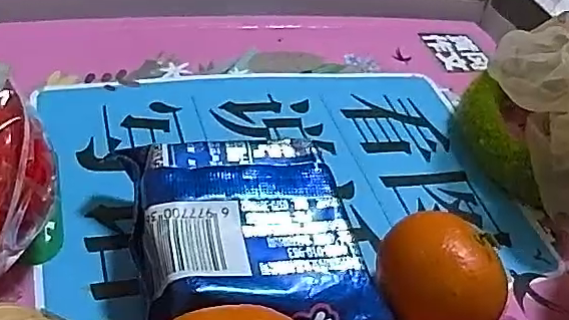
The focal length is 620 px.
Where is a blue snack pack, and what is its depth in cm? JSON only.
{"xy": [234, 220], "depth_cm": 15.1}
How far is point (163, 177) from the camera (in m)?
0.156
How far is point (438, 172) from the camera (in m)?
0.216
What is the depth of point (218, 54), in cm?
25.1
